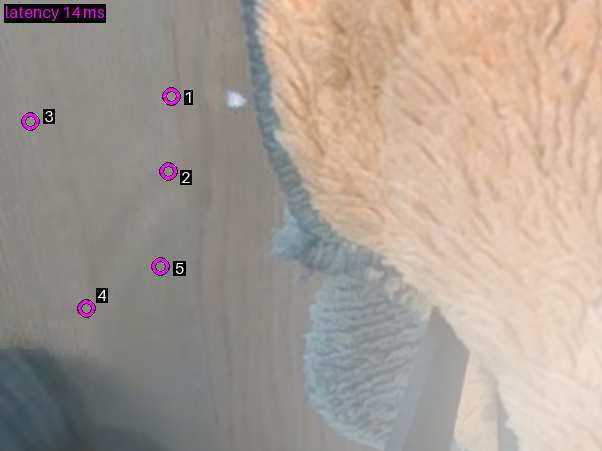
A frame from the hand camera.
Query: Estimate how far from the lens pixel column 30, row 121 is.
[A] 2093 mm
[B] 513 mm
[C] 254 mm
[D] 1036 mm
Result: B
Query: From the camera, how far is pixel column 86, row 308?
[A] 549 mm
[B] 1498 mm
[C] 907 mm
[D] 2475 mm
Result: A
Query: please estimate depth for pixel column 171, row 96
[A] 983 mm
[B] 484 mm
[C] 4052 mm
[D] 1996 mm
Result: B
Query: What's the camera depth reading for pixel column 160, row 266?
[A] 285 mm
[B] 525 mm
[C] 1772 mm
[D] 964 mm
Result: B
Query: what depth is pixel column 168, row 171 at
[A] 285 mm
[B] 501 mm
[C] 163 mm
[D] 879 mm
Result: B
